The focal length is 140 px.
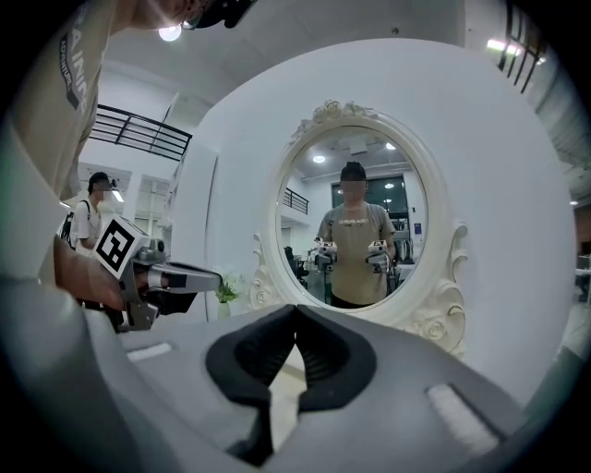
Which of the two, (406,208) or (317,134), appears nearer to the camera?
(406,208)

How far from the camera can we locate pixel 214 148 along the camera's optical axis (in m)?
1.12

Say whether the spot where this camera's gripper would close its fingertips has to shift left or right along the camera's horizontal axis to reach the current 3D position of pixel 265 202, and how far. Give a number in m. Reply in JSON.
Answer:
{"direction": "left", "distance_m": 0.112}

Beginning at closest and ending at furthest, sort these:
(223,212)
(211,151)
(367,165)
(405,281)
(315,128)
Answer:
(405,281) → (367,165) → (315,128) → (223,212) → (211,151)

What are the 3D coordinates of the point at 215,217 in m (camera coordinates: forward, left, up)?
(0.894, 0.569, 0.117)

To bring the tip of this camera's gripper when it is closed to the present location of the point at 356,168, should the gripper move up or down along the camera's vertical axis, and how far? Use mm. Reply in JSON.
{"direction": "up", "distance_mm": 255}

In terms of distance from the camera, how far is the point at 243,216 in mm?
666

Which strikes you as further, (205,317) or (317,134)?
(205,317)

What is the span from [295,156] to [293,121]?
0.22m

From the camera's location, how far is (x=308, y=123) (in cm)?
42.2

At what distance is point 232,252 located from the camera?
70.3 cm

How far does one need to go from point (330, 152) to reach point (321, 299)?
48.5cm

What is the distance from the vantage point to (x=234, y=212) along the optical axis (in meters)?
0.73

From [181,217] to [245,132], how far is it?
73.8cm

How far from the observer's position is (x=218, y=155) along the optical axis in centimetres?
102.0

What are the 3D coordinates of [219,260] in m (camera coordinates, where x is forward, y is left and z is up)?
(0.797, 0.483, -0.167)

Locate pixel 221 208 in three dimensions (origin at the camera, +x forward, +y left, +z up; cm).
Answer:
(84.8, 49.9, 17.2)

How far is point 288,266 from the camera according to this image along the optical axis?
47.0 centimetres

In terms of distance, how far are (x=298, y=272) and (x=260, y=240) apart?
0.18m

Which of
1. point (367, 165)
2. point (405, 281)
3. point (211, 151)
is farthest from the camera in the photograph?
point (211, 151)

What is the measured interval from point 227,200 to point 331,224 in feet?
2.22

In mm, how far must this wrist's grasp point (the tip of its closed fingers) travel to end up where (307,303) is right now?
325

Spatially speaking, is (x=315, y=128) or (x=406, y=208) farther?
(x=315, y=128)

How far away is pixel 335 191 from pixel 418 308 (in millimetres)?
387

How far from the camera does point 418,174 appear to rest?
274 mm

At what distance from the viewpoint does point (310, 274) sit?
0.43 meters

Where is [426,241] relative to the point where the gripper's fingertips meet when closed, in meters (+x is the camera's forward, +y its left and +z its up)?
(0.152, -0.312, 0.036)
